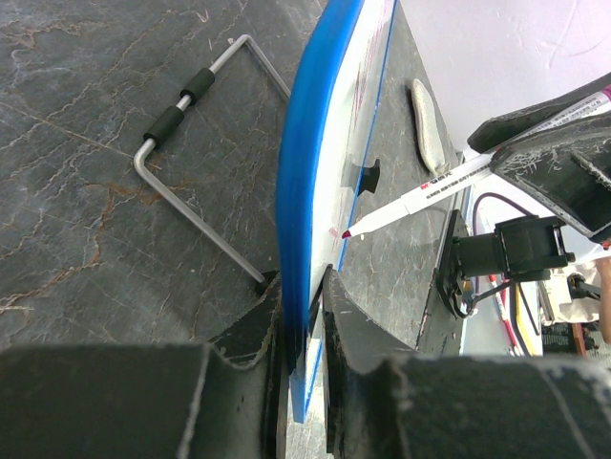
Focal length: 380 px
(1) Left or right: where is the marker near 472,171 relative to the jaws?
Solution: Right for the marker near 472,171.
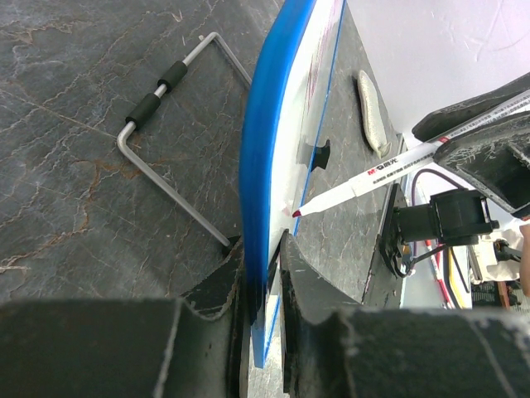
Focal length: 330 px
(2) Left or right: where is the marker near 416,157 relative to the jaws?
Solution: Right for the marker near 416,157.
